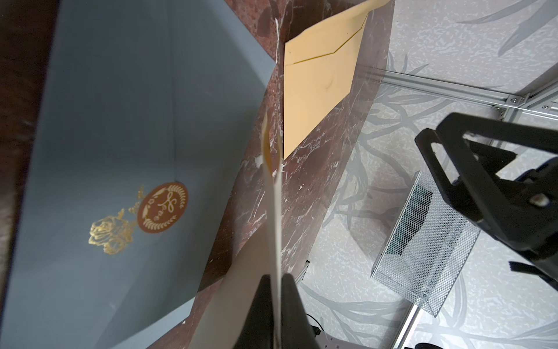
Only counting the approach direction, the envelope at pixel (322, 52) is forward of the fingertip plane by 18.5 centimetres.
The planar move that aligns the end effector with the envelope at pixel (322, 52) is 5.0 centimetres to the right and 10.2 centimetres up.
